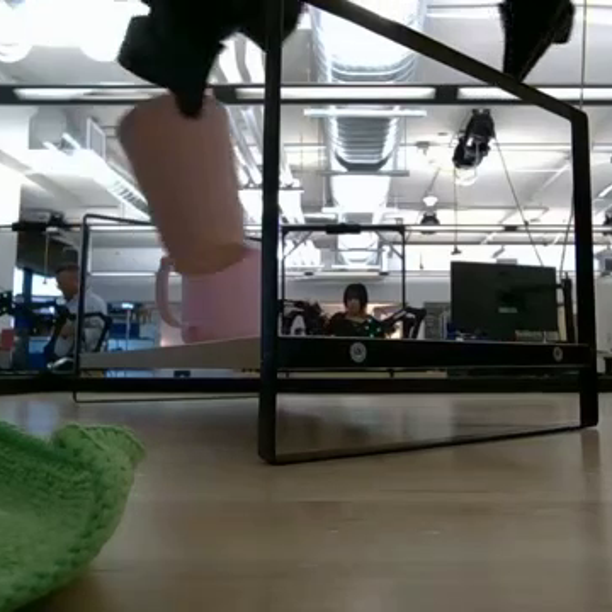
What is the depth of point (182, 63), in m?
0.365
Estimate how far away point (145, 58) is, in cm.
45.5
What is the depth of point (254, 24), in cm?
43.0
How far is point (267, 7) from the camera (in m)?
0.411
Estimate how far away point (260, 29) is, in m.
0.433
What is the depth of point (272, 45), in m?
0.444
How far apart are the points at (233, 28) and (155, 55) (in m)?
0.057
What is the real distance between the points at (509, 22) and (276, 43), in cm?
18.3
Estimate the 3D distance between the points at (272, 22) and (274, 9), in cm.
1.3
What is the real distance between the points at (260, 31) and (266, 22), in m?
0.011
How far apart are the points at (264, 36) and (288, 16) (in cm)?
3.3
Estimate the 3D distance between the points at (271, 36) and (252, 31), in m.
0.015
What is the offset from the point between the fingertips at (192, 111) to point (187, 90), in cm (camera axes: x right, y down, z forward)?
-0.1, -1.1, -0.7
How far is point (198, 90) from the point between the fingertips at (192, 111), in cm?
1.4
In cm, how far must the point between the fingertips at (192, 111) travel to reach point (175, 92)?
1.7
